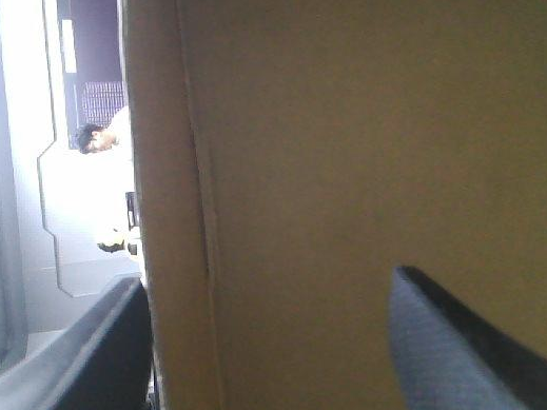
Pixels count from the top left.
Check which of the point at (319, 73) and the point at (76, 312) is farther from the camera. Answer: point at (76, 312)
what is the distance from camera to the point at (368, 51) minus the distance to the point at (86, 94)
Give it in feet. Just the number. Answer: -12.0
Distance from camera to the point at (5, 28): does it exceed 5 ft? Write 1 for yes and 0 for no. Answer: 1
